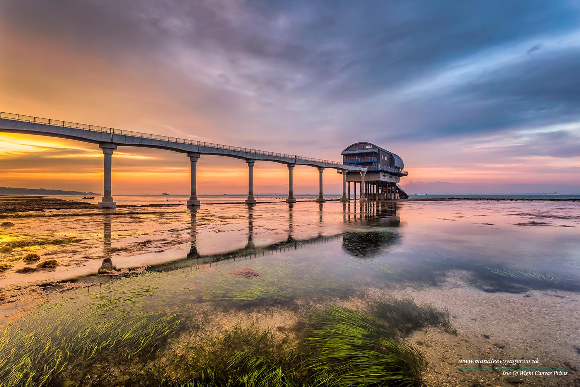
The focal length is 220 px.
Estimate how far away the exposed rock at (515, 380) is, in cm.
260.0
